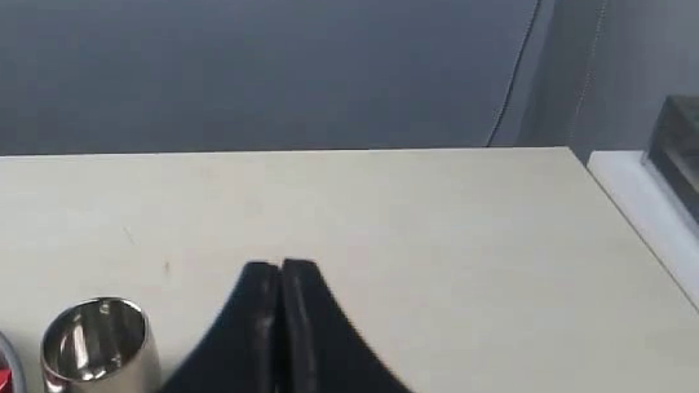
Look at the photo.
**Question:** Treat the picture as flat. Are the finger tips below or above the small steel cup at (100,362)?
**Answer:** The finger tips appear above the small steel cup at (100,362) in the picture.

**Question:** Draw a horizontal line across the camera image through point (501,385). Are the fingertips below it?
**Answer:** No.

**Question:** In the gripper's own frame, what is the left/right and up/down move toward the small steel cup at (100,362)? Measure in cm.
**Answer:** Move the gripper 12.3 cm to the left and 22.8 cm down.

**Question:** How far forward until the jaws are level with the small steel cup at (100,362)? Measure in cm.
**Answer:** Something like 25.9 cm.

